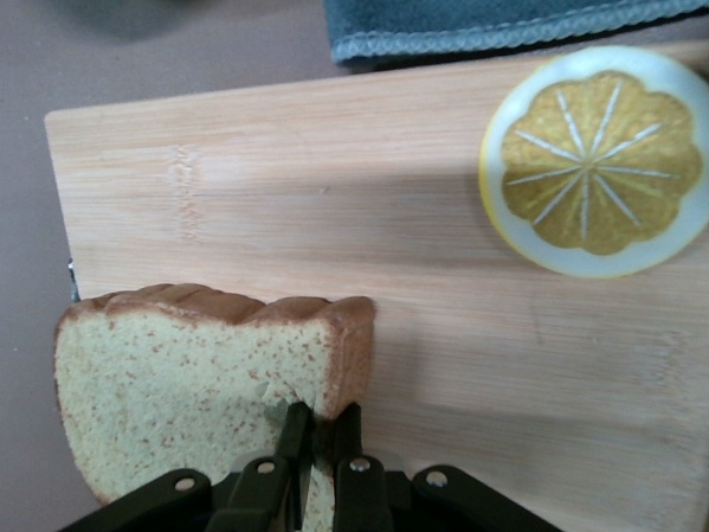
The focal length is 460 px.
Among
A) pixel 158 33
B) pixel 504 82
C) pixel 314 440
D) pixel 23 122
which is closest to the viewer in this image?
pixel 504 82

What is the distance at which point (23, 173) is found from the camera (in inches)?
8.55

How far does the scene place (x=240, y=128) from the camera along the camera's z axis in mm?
156

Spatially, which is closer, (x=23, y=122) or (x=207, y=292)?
(x=207, y=292)

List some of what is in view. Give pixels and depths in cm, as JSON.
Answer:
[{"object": "lemon slice", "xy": [604, 173], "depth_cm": 11.7}]

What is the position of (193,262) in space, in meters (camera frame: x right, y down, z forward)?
(-0.062, -0.001, 0.178)

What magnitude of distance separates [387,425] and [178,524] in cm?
8.0

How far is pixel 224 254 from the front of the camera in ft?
0.56

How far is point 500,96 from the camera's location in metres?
0.12

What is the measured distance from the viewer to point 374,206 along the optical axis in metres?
0.15

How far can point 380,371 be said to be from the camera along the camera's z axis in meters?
0.16

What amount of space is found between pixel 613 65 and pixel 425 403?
0.372 feet

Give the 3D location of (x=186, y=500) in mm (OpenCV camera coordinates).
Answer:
(-38, 53, 104)

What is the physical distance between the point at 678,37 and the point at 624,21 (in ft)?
0.05

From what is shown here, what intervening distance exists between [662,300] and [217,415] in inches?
5.79

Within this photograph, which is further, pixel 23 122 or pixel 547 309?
pixel 23 122

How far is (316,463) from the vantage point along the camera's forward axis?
15.4cm

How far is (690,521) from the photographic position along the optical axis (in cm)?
13.5
